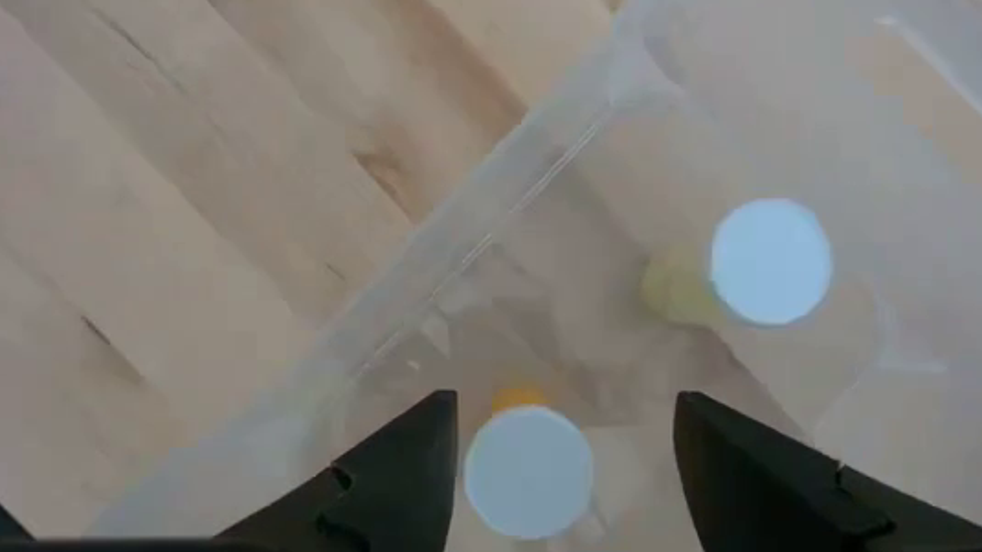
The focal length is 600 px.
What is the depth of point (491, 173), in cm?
18.8
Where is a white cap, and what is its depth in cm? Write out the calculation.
Position in the image: (527, 461)
Endpoints: (528, 406), (528, 538)
Apparent span = 538 − 406 = 132 px
Real span ≈ 2.8 cm
Distance from the camera = focal length × real span ÷ apparent span = 600 × 2.8 ÷ 132 = 12.7 cm
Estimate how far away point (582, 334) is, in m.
0.189
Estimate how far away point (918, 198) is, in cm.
19.7
